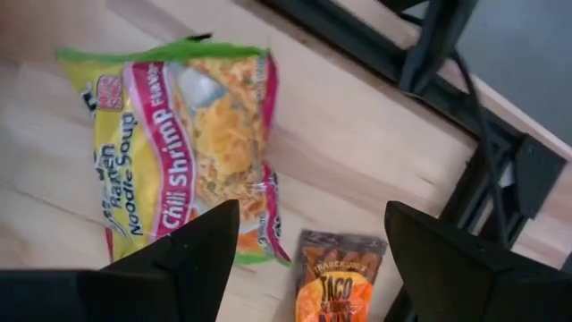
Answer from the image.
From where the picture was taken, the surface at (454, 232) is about 3.1 inches away.
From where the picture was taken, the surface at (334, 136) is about 8.9 inches away.
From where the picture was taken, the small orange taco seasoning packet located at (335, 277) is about 9.6 inches away.
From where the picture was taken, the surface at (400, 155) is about 9.6 inches away.
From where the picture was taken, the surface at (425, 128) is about 9.7 inches away.
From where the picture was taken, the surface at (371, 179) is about 9.5 inches away.
